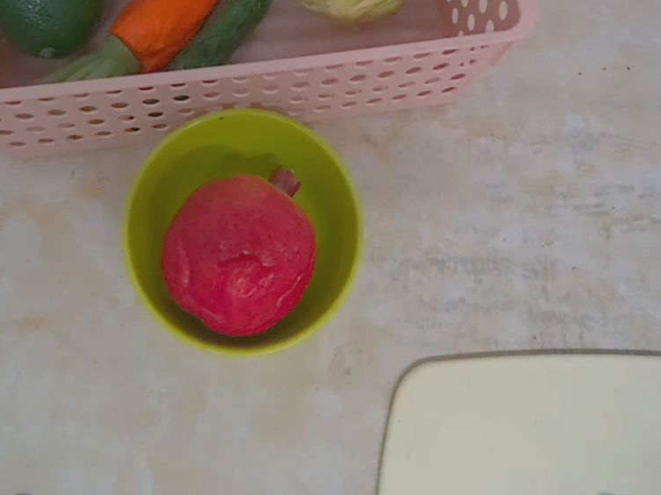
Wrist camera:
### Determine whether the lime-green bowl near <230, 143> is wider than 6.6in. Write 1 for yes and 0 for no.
0

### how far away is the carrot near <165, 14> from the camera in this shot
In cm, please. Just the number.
32.3

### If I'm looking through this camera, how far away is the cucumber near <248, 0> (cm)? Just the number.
34.2

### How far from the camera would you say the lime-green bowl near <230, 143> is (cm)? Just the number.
30.3

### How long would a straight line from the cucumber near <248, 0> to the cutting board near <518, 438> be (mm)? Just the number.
262

